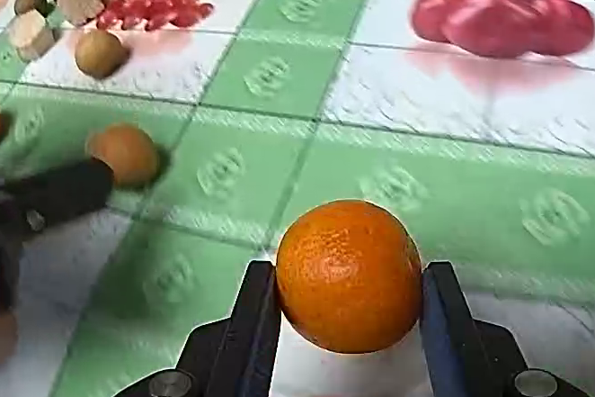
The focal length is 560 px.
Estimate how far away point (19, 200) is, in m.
0.139
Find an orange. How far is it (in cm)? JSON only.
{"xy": [349, 274], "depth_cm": 11.0}
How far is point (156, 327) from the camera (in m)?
0.179
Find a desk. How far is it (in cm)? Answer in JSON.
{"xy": [517, 166], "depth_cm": 19.7}
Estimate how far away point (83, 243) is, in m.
0.207
